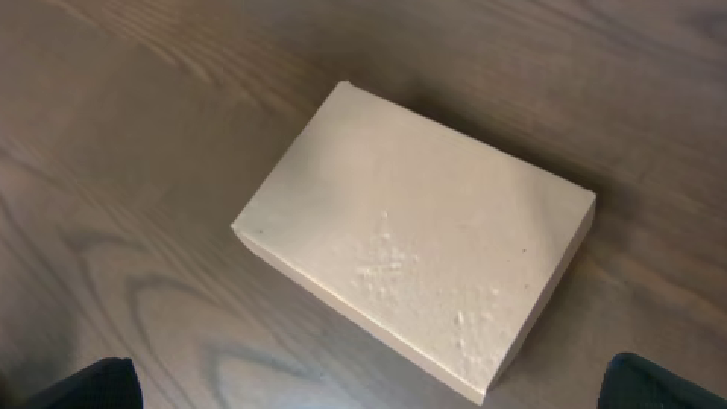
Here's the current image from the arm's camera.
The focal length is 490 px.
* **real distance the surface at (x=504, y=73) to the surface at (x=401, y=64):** 3.9 inches
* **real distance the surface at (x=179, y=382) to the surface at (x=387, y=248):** 9.6 inches
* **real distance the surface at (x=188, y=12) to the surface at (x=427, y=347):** 19.9 inches
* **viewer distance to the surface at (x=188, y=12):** 23.3 inches
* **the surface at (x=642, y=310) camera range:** 13.8 inches
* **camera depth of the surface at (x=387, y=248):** 12.1 inches
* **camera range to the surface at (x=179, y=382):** 16.7 inches
